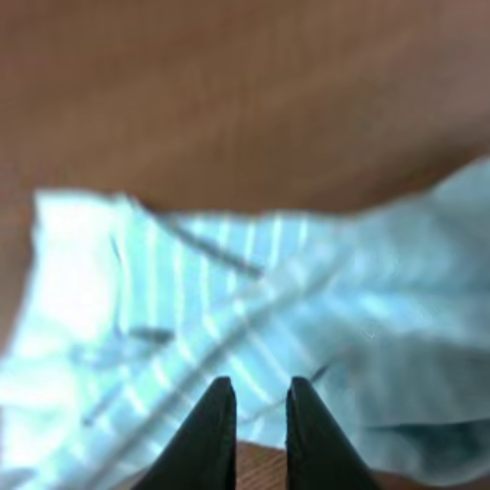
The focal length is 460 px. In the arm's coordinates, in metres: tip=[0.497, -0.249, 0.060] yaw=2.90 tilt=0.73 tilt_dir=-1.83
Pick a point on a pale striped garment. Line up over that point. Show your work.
Pale striped garment: at (482, 327)
Going straight down, the gripper lands at: (260, 386)
Gap right in the picture ≈ 0.082 m
Gap up in the picture ≈ 0.021 m
Picture right, in the arm's axes = (cos(yaw), sin(yaw)) = (cos(2.90), sin(2.90)) = (-0.971, 0.239)
Picture up, in the arm's axes = (-sin(yaw), cos(yaw)) = (-0.239, -0.971)
Move = gap right × picture right + gap up × picture up = 0.082 × (-0.971, 0.239) + 0.021 × (-0.239, -0.971) = (-0.085, -0.001) m
Target = tip + move = (0.497, -0.249) + (-0.085, -0.001) = (0.412, -0.250) m
Length of the move = √((-0.085)² + (-0.001)²) = 0.085 m
Lined up to begin with (within 0.02 m)? 0.085 ≥ 0.02, so no
